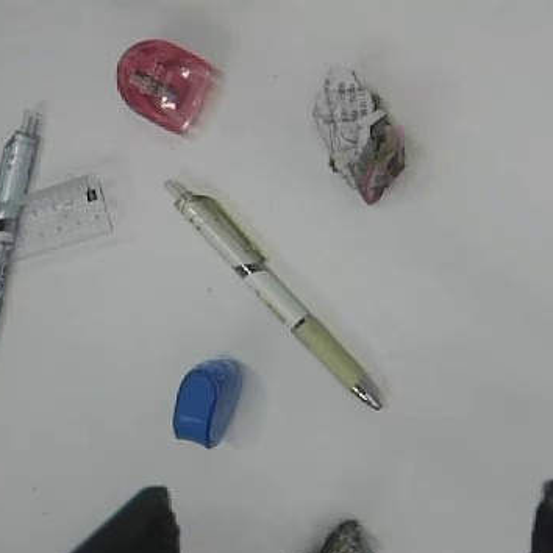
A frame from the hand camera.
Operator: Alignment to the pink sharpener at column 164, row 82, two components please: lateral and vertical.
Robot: left by 81 millimeters / up by 37 millimeters
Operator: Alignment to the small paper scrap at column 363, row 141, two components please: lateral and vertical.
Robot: right by 11 millimeters / up by 13 millimeters
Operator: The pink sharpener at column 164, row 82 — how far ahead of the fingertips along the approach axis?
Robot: 280 millimeters
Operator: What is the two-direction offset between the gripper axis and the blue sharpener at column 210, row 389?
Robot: left by 58 millimeters / down by 85 millimeters
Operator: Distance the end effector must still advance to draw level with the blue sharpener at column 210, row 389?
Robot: 203 millimeters
